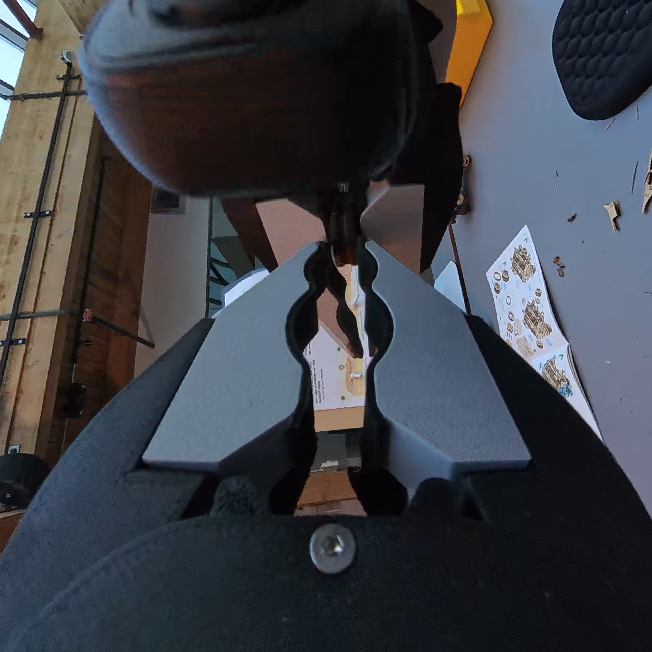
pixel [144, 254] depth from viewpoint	482.1cm
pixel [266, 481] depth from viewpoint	7.6cm
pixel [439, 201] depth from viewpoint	13.9cm
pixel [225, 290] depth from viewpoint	91.4cm
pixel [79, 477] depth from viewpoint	6.8cm
